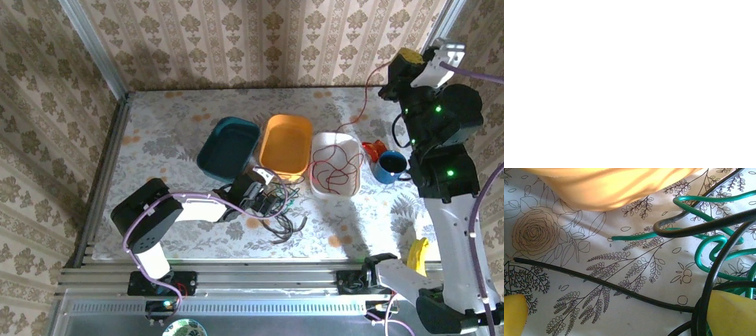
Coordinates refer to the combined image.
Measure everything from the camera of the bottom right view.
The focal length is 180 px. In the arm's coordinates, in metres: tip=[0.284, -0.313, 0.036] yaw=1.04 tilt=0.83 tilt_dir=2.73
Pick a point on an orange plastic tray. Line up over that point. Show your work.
Orange plastic tray: at (601, 177)
Spot straight below the gripper: (618, 302)
Error right in the image ≈ -0.001 m
Error up in the image ≈ 0.053 m
Image right, in the arm's axes = (cos(yaw), sin(yaw)) = (cos(1.04), sin(1.04)) = (0.506, 0.862)
Image up, in the arm's axes = (-sin(yaw), cos(yaw)) = (-0.862, 0.506)
Move = error right · image right + error up · image up = -0.001 · (0.506, 0.862) + 0.053 · (-0.862, 0.506) = (-0.046, 0.026) m
Goal = tip + move = (0.284, -0.313) + (-0.046, 0.026) = (0.238, -0.287) m
Length of the move = √((-0.046)² + 0.026²) = 0.053 m
Lined up already (within 0.02 m)? 0.053 ≥ 0.02, so no
